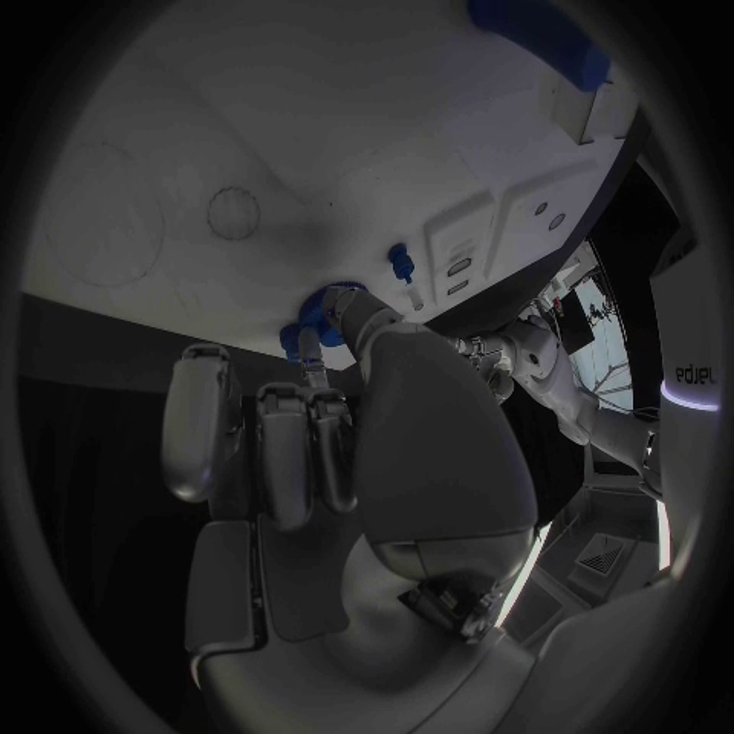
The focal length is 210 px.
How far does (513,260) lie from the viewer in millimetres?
195

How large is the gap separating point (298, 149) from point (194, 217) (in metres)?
0.052

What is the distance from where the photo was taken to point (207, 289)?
0.096 meters

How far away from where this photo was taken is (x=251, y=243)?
0.290ft

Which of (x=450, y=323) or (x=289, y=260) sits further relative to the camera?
(x=450, y=323)

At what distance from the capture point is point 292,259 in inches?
4.31

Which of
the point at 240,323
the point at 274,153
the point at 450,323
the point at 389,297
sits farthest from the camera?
the point at 450,323

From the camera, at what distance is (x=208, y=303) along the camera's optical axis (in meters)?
0.105

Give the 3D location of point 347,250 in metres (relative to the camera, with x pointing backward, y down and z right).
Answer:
(-0.121, -0.058, -0.009)

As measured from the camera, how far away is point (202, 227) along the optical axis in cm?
6.7

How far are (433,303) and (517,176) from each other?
153 mm

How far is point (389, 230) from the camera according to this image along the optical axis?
0.118 meters

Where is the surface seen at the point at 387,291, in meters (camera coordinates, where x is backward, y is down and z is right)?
(-0.180, -0.054, 0.023)

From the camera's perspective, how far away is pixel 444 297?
0.214 metres

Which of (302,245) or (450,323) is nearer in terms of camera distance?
(302,245)

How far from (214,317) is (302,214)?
0.082 metres

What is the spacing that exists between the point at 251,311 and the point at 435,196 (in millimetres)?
134
